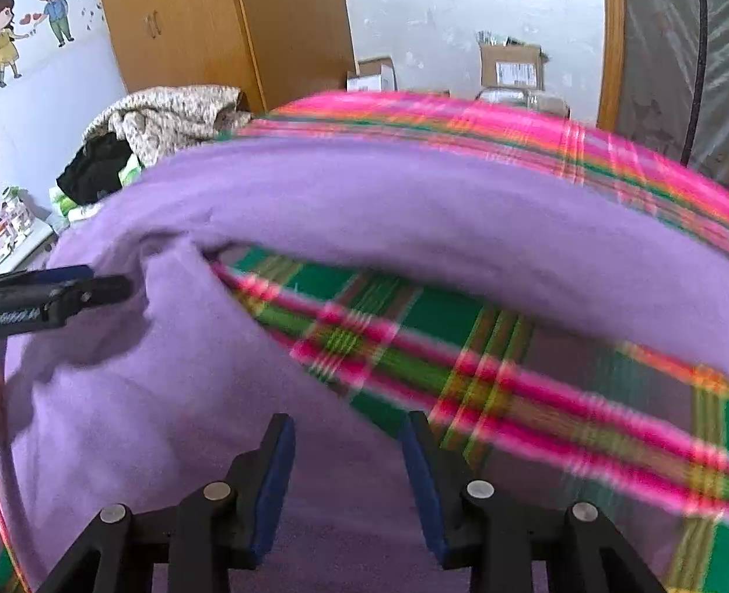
> What depth would a depth sensor at the camera report for the point at [584, 277]? Give it in inches.
7.3 in
> If I'm looking through this camera, how far away is the point at [458, 160]? Give it in inches.
11.6 in
> How far into the scene is the point at [561, 345], counting from the camera? Give it in inches.
6.3 in
